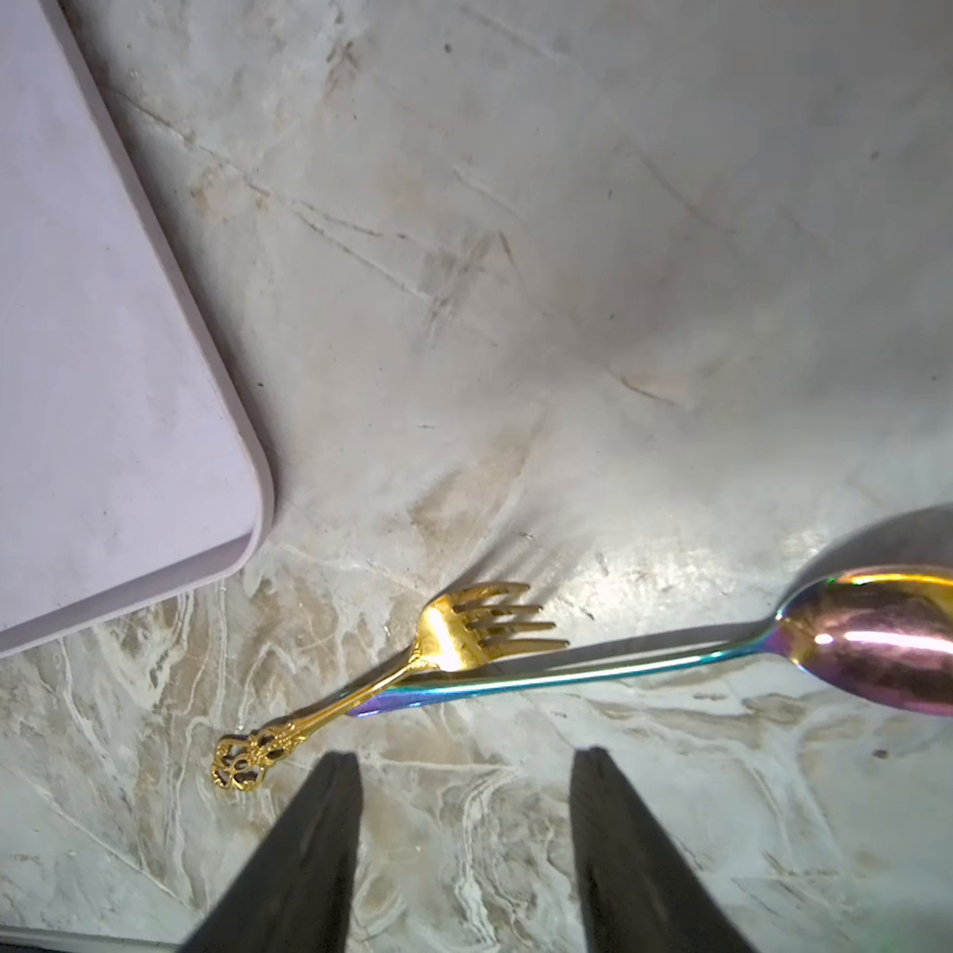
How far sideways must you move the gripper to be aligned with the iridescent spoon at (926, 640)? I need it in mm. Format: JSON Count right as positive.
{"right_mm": 103}
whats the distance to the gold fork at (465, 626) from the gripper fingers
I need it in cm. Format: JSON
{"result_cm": 8.7}
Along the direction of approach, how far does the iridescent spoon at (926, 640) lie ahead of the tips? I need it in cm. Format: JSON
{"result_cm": 3.1}
